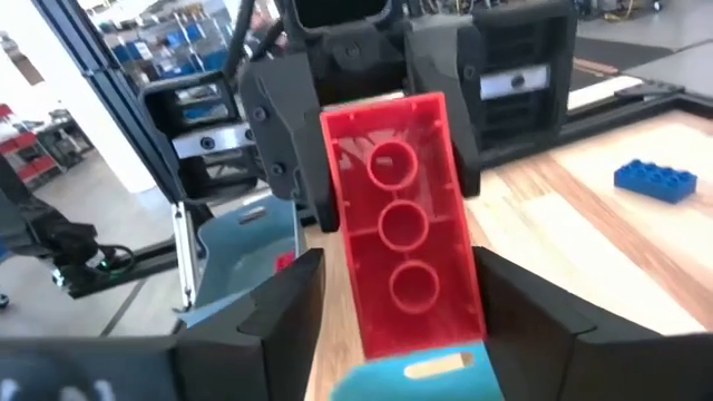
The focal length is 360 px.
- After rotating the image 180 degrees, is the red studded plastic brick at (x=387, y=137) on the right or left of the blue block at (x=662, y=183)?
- right
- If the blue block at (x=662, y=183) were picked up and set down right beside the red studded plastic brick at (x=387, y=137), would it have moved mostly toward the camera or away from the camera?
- toward the camera
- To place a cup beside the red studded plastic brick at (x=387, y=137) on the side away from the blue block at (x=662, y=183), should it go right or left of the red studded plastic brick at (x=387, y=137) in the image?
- left
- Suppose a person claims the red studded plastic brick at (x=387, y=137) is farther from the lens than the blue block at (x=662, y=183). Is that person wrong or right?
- wrong
